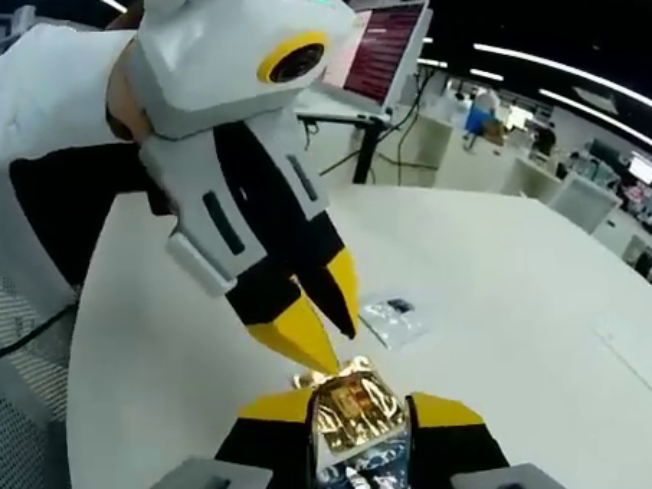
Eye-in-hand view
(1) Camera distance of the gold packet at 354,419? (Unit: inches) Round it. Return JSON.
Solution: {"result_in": 7}
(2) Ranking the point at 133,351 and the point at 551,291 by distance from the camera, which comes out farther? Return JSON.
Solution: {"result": "point at 551,291"}
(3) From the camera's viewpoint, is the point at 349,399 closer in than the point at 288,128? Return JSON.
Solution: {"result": false}
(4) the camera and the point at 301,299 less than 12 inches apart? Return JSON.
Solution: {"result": true}
